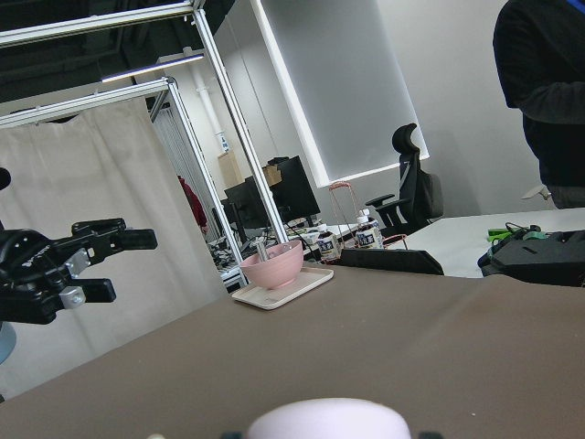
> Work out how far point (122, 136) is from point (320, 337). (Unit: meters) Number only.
1.47
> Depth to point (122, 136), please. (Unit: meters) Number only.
1.87
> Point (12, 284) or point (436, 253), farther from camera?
point (436, 253)
